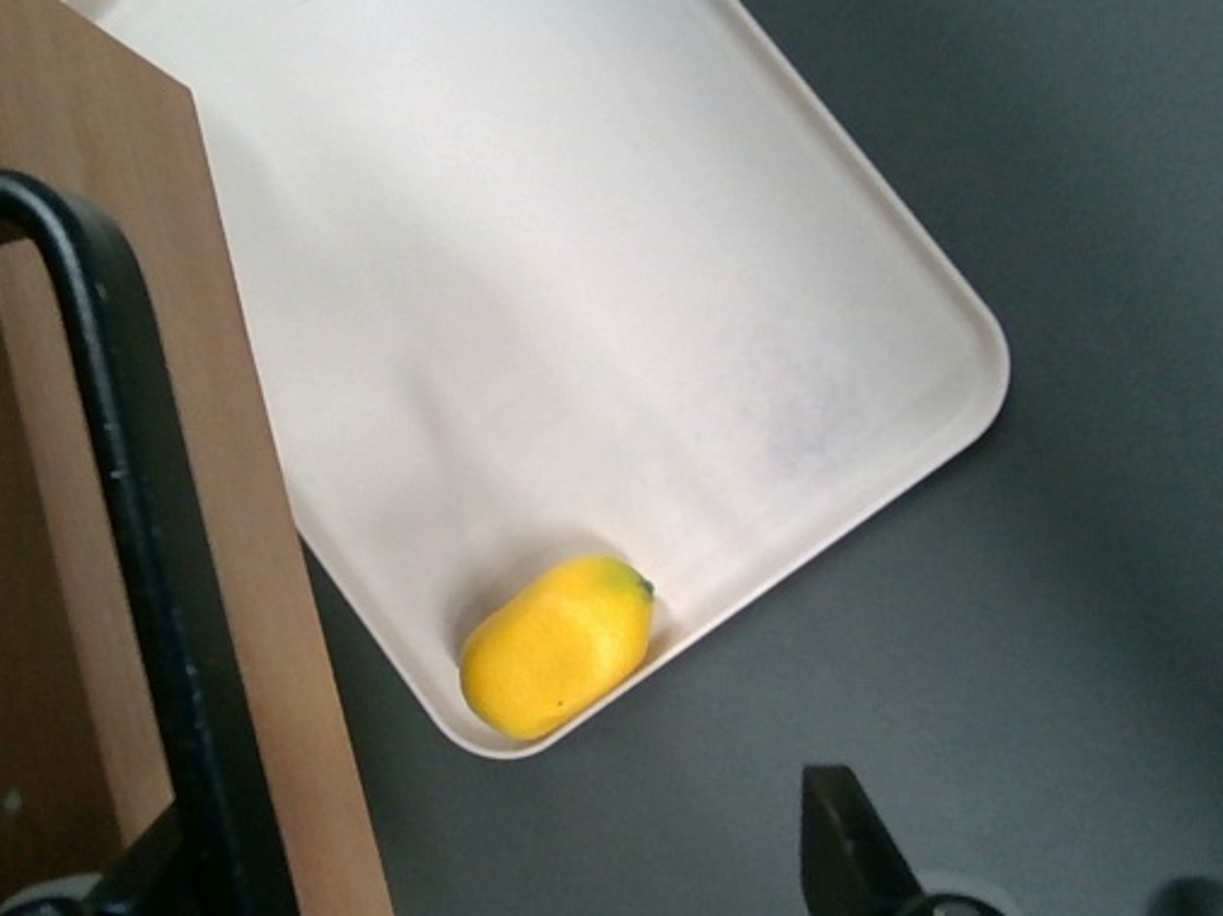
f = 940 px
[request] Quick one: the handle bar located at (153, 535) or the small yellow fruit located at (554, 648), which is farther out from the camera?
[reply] the small yellow fruit
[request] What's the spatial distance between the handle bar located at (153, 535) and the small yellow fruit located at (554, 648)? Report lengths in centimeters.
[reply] 23.2 centimeters
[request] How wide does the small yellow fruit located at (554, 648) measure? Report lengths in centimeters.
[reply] 4.8 centimeters
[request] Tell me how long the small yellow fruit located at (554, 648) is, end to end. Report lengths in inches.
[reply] 3.2 inches
